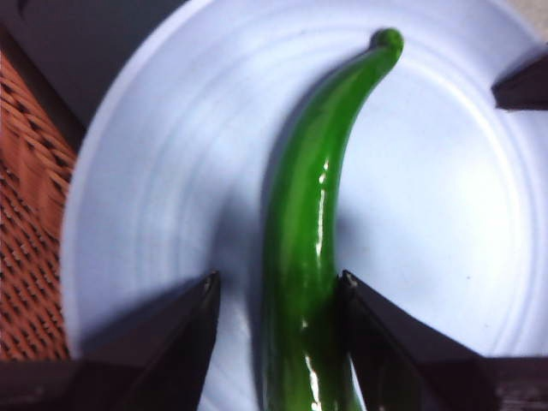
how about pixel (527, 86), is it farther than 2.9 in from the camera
Yes.
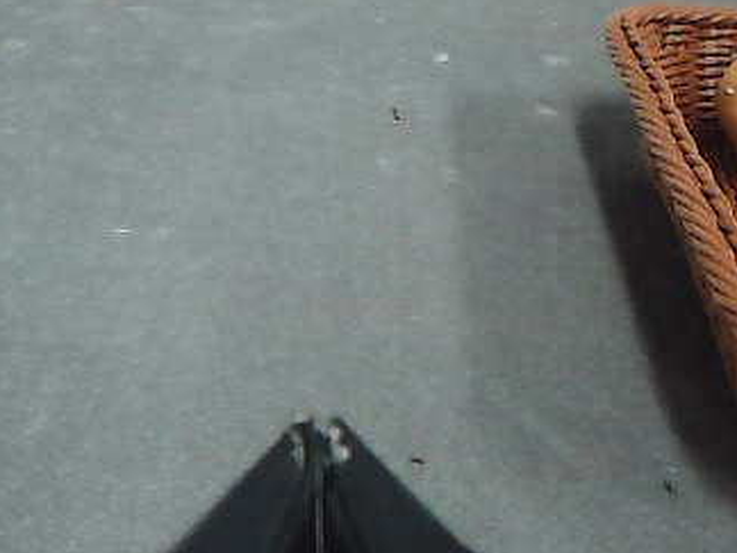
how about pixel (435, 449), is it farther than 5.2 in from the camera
Yes.
